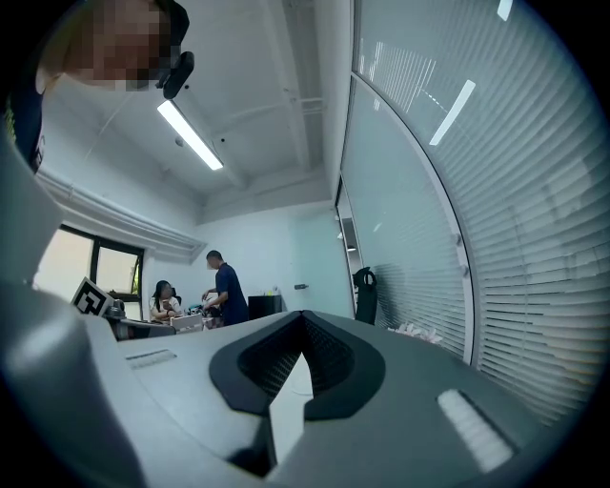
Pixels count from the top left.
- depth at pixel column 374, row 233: 1.04 m
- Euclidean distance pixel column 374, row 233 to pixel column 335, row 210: 1.62 m
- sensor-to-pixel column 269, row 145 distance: 2.36 m
